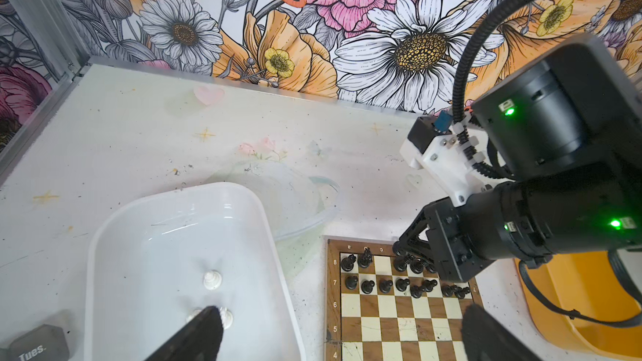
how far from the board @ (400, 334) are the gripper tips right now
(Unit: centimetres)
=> 27.3 centimetres
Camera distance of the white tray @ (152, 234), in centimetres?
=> 30.7 centimetres
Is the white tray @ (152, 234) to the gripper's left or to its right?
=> Left
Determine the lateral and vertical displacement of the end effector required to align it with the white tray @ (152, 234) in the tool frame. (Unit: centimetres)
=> Left by 23.3 centimetres and down by 10.7 centimetres
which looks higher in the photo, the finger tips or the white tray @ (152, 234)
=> The white tray @ (152, 234)
